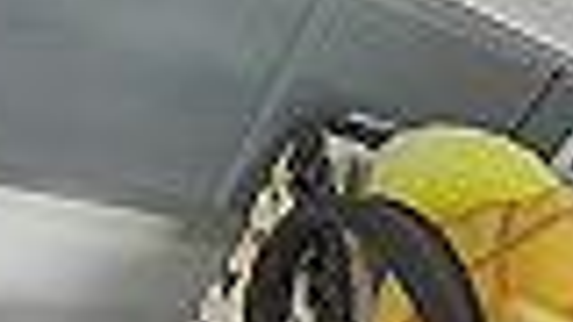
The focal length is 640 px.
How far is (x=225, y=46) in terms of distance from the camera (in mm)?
253

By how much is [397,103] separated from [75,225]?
18.0 cm

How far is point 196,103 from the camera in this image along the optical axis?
26.6 cm

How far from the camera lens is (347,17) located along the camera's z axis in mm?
257

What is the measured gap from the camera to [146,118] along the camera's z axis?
0.866 ft

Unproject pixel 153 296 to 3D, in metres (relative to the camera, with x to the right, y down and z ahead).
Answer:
(-0.077, 0.081, 0.392)

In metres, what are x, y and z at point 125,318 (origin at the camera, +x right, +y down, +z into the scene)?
(-0.094, 0.094, 0.396)

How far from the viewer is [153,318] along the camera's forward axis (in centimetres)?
40.2

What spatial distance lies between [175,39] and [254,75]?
3.4 centimetres

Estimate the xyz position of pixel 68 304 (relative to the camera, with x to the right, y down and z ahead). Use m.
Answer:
(-0.121, 0.081, 0.378)

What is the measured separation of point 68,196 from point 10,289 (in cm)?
6.8

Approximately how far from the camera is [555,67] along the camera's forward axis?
300 mm

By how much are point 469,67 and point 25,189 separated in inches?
8.64

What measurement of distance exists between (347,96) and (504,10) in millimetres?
112

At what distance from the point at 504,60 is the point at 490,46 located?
0.013 meters

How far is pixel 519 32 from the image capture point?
325 millimetres

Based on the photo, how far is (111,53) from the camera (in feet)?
0.804

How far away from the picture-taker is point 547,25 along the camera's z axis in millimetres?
340
